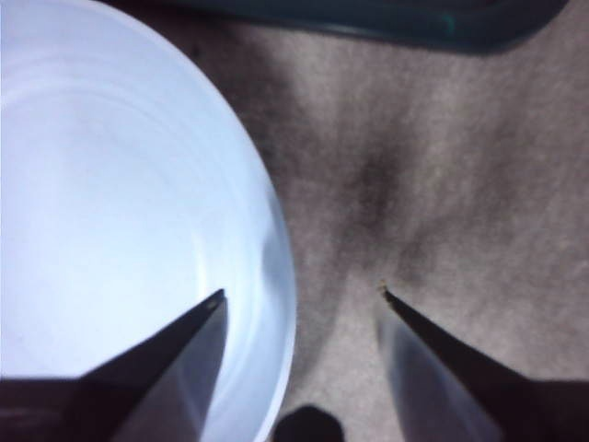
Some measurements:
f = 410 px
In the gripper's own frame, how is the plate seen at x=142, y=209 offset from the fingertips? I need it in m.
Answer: left 0.059; up 0.020; forward 0.030
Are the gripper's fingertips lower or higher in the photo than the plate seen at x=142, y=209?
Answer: Lower.
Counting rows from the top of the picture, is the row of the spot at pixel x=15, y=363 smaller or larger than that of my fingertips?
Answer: Larger.
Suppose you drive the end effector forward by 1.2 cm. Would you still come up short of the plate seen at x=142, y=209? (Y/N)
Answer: Y.
